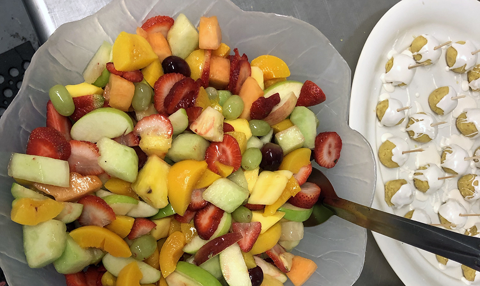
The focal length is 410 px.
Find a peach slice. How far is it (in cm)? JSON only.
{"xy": [101, 240], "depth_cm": 38.0}
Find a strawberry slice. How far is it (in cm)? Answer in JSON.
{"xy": [48, 143], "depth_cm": 37.0}
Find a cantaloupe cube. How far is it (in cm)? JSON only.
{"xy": [120, 92], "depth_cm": 40.1}
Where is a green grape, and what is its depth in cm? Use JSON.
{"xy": [62, 100], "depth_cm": 38.0}
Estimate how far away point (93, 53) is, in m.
0.429
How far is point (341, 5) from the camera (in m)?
0.601
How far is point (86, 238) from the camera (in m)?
0.376
